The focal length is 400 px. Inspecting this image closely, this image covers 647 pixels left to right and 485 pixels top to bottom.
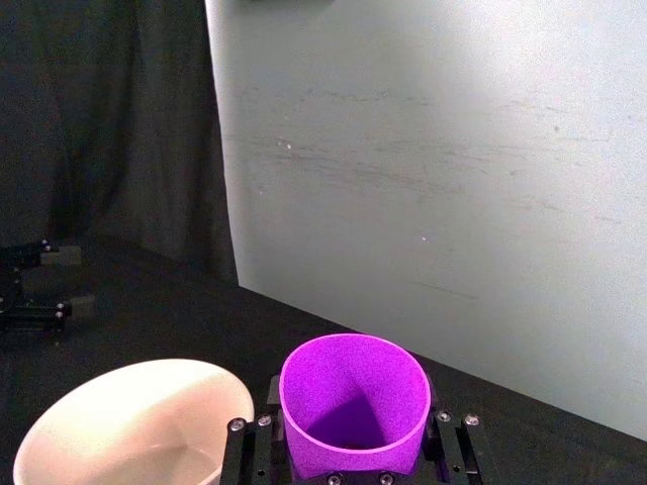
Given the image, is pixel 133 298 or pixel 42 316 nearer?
pixel 42 316

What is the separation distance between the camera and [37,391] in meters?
0.40

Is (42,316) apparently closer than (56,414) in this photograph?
No

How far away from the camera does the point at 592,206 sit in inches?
22.49

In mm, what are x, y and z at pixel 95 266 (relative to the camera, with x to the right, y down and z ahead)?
(-386, 39, 672)

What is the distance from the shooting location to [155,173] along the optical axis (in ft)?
2.86

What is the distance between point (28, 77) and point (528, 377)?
1016 millimetres

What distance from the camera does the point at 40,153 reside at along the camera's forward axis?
2.402 ft

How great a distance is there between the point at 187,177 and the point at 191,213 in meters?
0.08

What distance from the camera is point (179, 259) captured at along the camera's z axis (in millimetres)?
949

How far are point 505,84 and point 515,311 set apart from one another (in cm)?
36.8

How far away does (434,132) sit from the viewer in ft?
2.21

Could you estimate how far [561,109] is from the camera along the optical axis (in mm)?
564

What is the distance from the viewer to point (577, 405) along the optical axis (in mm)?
655

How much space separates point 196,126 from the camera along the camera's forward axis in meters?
0.85

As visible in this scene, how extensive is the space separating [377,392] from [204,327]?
0.38 m

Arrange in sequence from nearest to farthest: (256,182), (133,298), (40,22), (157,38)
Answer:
(133,298), (40,22), (157,38), (256,182)

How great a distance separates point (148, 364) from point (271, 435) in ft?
0.68

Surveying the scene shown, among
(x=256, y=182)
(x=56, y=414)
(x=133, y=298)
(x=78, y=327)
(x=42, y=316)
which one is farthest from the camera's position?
(x=256, y=182)

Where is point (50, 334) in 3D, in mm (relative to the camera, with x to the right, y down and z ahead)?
(-332, 112, 480)

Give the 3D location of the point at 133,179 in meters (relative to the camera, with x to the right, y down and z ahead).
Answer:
(-0.412, -0.139, 0.863)

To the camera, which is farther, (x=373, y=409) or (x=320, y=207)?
(x=320, y=207)

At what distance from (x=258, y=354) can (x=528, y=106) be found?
51.9 cm
